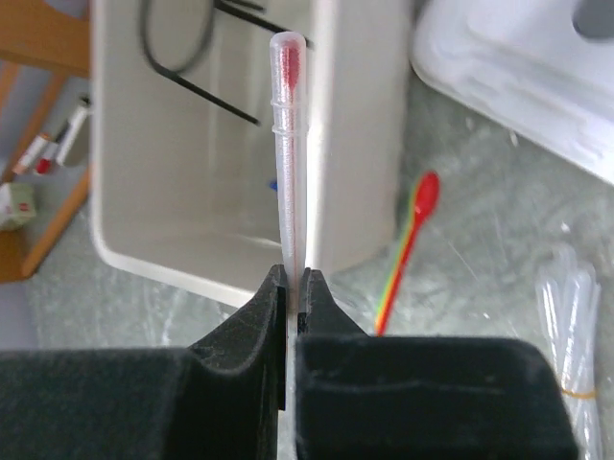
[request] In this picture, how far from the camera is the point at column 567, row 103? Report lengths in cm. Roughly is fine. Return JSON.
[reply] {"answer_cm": 24}
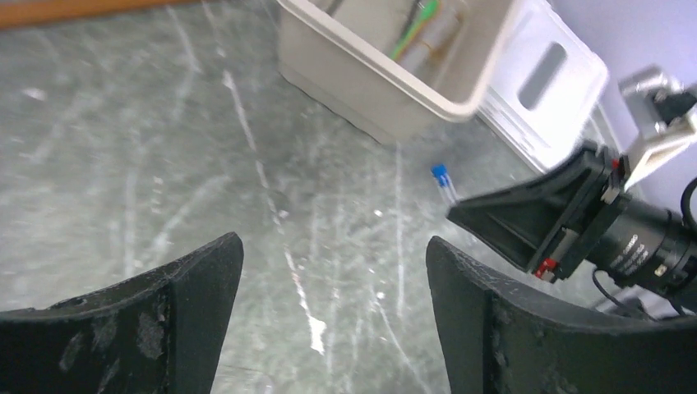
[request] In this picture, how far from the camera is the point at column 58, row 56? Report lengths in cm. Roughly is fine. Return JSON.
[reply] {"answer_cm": 35}
